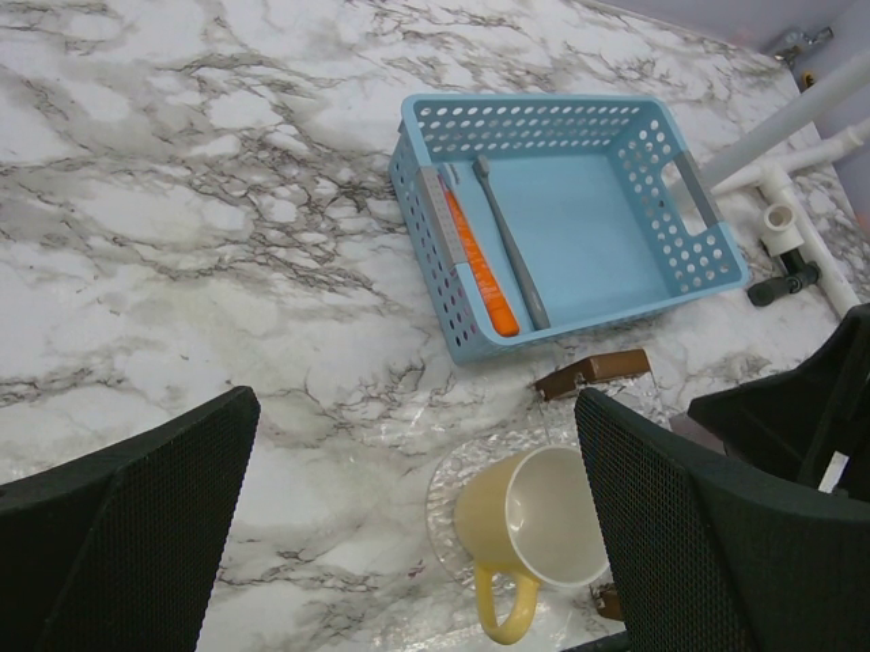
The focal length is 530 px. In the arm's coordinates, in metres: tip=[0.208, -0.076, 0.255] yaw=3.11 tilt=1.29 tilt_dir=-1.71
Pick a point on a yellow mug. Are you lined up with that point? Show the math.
Yellow mug: at (524, 515)
Going straight down, the gripper lands at: (297, 491)
Offset right in the picture ~ 0.168 m
Offset up in the picture ~ -0.011 m
Picture right, in the arm's axes = (cos(yaw), sin(yaw)) = (cos(3.11), sin(3.11)) = (-1.000, 0.032)
Picture up, in the arm's axes = (-sin(yaw), cos(yaw)) = (-0.032, -1.000)
Move = offset right * picture right + offset up * picture up = 0.168 * (-1.000, 0.032) + (-0.011) * (-0.032, -1.000) = (-0.168, 0.016) m
Target = tip + move = (0.208, -0.076) + (-0.168, 0.016) = (0.040, -0.060) m
Length of the move = sqrt((-0.168)**2 + 0.016**2) = 0.169 m
Lined up (within 0.02 m)? 0.169 >= 0.02, so no
